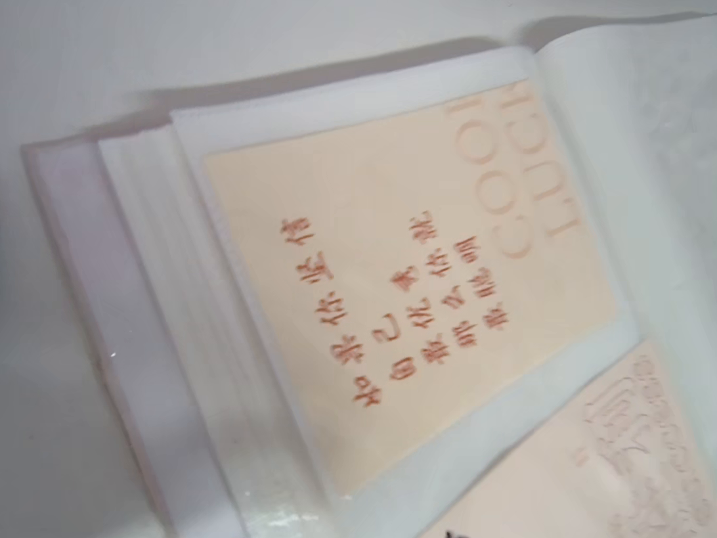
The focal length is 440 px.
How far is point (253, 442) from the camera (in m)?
0.150
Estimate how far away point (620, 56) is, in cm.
24.5
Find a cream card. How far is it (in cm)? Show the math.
Pixel: (412, 237)
Endpoints: (368, 122), (477, 406)
Size in pixels = sqrt((477 - 368)^2 + (406 - 122)^2) = 304 px
Real size: about 11.8 cm
Depth = focal length * real size / size in pixels = 440 * 11.8 / 304 = 17.1 cm
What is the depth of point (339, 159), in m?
0.175
